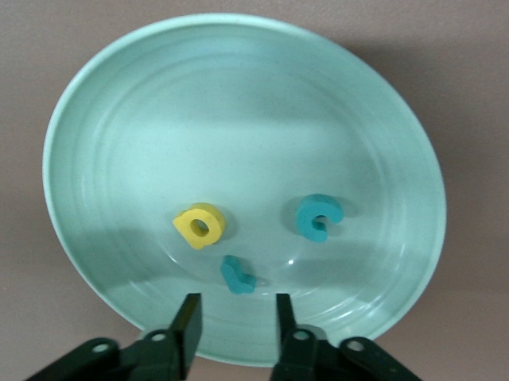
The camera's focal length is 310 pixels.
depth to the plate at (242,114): 14.4 cm
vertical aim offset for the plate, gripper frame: Up: 10.1 cm
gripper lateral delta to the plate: Right: 0.4 cm
